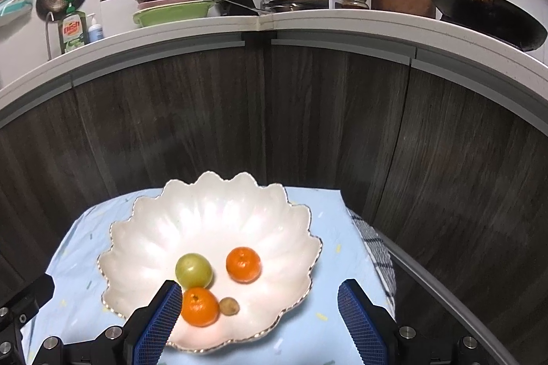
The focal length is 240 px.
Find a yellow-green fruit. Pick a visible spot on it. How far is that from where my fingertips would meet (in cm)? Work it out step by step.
Where the fingertips would meet: pixel (261, 282), depth ~ 12.9 cm
Yellow-green fruit: pixel (193, 270), depth ~ 28.2 cm
Forward = object depth - fingertip depth = 28.2 - 12.9 = 15.3 cm
Right of the fingertips ~ -8.1 cm
Down from the fingertips ~ 3.0 cm
Distance = sqrt(forward**2 + right**2 + down**2) = sqrt(15.3**2 + (-8.1)**2 + 3.0**2) = 17.6 cm
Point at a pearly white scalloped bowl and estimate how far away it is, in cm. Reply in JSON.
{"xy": [213, 217], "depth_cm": 39.7}
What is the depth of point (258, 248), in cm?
35.9
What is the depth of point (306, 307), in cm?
28.8
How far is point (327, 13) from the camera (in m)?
0.288
